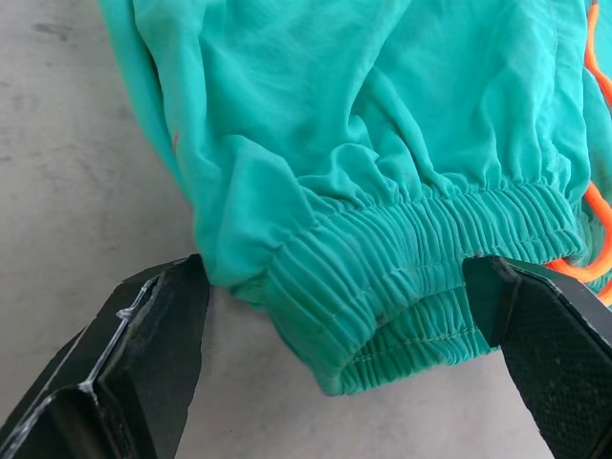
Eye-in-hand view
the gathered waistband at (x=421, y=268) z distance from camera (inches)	3.8
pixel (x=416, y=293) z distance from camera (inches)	3.7
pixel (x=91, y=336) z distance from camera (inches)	2.5
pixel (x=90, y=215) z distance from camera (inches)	3.6
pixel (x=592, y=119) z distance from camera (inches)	5.9
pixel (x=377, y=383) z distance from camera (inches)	4.0
